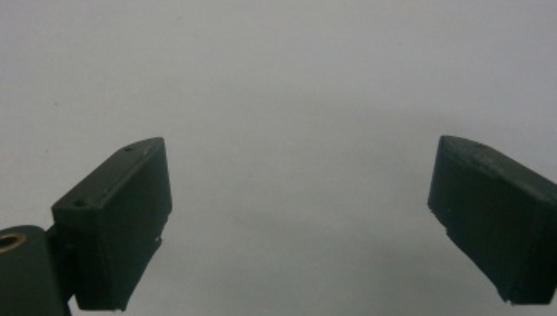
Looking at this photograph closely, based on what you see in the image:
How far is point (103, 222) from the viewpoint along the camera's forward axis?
6.5 centimetres

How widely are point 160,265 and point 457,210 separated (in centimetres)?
10.1

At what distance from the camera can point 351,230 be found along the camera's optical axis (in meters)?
0.127

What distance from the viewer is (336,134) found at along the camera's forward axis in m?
0.152

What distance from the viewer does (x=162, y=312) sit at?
0.114 m

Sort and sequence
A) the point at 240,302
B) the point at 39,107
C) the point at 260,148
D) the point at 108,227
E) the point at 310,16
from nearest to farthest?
the point at 108,227
the point at 240,302
the point at 260,148
the point at 39,107
the point at 310,16

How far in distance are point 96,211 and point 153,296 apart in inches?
2.62

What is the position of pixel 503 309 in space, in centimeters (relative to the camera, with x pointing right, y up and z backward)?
(7.5, -5.0, -11.0)

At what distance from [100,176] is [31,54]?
0.170 metres

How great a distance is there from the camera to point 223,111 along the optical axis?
0.532 feet

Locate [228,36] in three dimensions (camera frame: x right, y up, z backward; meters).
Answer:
(-0.029, 0.070, -0.193)

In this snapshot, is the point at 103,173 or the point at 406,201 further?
the point at 406,201

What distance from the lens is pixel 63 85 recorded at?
17.7 centimetres

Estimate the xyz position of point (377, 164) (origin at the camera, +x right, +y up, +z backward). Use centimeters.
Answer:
(4.2, -0.3, -14.3)

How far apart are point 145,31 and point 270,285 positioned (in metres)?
0.165

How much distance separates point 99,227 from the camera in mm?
64

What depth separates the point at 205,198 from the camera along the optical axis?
137 millimetres

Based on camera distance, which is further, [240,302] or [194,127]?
[194,127]

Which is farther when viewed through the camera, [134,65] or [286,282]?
[134,65]

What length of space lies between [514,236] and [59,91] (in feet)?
0.665

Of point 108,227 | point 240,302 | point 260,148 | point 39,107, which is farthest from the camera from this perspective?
point 39,107

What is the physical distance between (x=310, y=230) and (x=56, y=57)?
176 mm

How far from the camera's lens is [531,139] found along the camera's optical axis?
0.146 m
